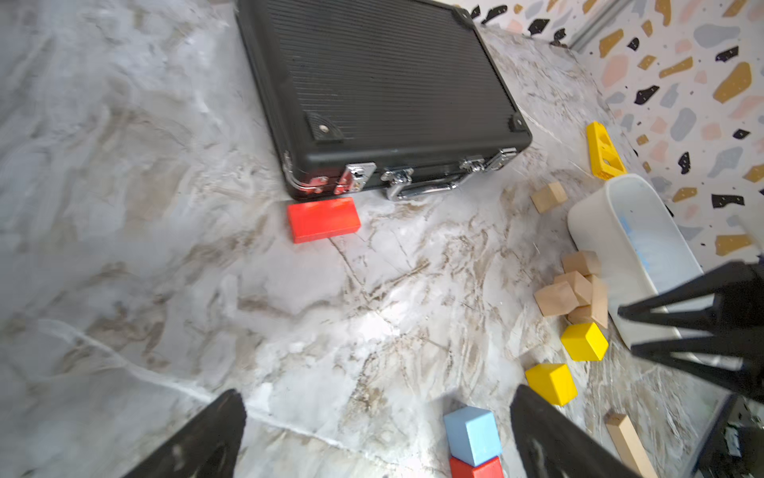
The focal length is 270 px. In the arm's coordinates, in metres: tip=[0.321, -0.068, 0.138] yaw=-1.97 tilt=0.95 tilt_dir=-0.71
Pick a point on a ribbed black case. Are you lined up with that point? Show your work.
Ribbed black case: at (380, 85)
Spot straight below the gripper: (311, 386)
Gap right in the image ≈ 0.028 m
Gap up in the image ≈ 0.237 m
Image right, in the arm's axes = (cos(yaw), sin(yaw)) = (cos(-1.97), sin(-1.97)) = (-0.389, -0.921)
Image up, in the arm's axes = (-sin(yaw), cos(yaw)) = (0.921, -0.389)
Move = gap right × image right + gap up × image up = 0.028 × (-0.389, -0.921) + 0.237 × (0.921, -0.389) = (0.207, -0.118) m
Goal = tip + move = (0.321, -0.068) + (0.207, -0.118) = (0.528, -0.186) m
Distance to move = √(0.207² + (-0.118)²) = 0.238 m
Lined up (within 0.02 m)? 0.238 ≥ 0.02, so no
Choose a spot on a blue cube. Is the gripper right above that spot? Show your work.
Blue cube: at (470, 424)
Spot straight below the gripper: (311, 386)
Gap right in the image ≈ 0.122 m
Gap up in the image ≈ -0.027 m
Image right, in the arm's axes = (cos(yaw), sin(yaw)) = (cos(-1.97), sin(-1.97)) = (-0.389, -0.921)
Image up, in the arm's axes = (-sin(yaw), cos(yaw)) = (0.921, -0.389)
Move = gap right × image right + gap up × image up = 0.122 × (-0.389, -0.921) + (-0.027) × (0.921, -0.389) = (-0.072, -0.102) m
Goal = tip + move = (0.321, -0.068) + (-0.072, -0.102) = (0.249, -0.170) m
Distance to move = √((-0.072)² + (-0.102)²) = 0.125 m
Lined up (within 0.02 m)? 0.125 ≥ 0.02, so no
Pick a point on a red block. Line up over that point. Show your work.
Red block: at (319, 220)
Spot straight below the gripper: (311, 386)
Gap right in the image ≈ -0.008 m, after correcting for the viewing angle (in raw pixels, the point is right of the landing spot)
Gap up in the image ≈ 0.122 m
Image right, in the arm's axes = (cos(yaw), sin(yaw)) = (cos(-1.97), sin(-1.97)) = (-0.389, -0.921)
Image up, in the arm's axes = (-sin(yaw), cos(yaw)) = (0.921, -0.389)
Move = gap right × image right + gap up × image up = -0.008 × (-0.389, -0.921) + 0.122 × (0.921, -0.389) = (0.115, -0.040) m
Goal = tip + move = (0.321, -0.068) + (0.115, -0.040) = (0.436, -0.108) m
Distance to move = √(0.115² + (-0.040)²) = 0.122 m
Already lined up (within 0.02 m)? 0.122 ≥ 0.02, so no
